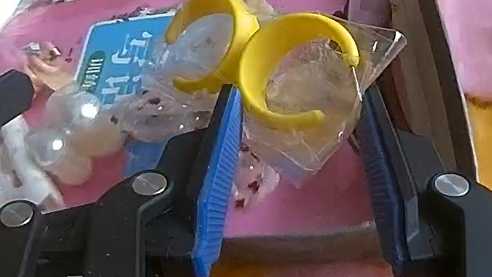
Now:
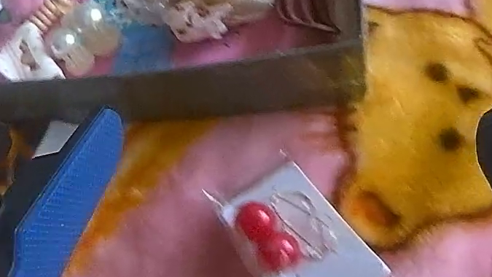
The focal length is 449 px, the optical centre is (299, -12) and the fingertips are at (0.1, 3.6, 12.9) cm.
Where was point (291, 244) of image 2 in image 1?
out of view
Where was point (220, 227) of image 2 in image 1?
out of view
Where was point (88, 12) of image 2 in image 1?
[78, 106]
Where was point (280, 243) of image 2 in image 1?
out of view
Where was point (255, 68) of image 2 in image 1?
[327, 241]
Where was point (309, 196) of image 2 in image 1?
out of view
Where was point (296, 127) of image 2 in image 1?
out of view
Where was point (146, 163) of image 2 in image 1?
out of view
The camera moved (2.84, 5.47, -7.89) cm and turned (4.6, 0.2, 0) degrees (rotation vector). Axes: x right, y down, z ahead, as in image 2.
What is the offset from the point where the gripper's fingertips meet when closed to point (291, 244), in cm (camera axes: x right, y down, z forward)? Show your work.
Match in image 1: out of view, so can't triangulate
Depth ≈ 14.8 cm
Right of the camera ≈ -0.3 cm
Down from the camera ≈ 9.6 cm
Offset = (right, down, depth) − fingertips = (-0.3, 9.6, 14.8) − (0.1, 3.6, 12.9) = (-0.4, 6.0, 1.9) cm
Would closing now pinch that exact spot? no
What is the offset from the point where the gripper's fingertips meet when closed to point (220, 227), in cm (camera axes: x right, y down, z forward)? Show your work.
Match in image 1: out of view, so can't triangulate
Depth ≈ 17.5 cm
Right of the camera ≈ -3.5 cm
Down from the camera ≈ 10.5 cm
Offset = (right, down, depth) − fingertips = (-3.5, 10.5, 17.5) − (0.1, 3.6, 12.9) = (-3.6, 6.9, 4.6) cm
Would closing now pinch that exact spot? no
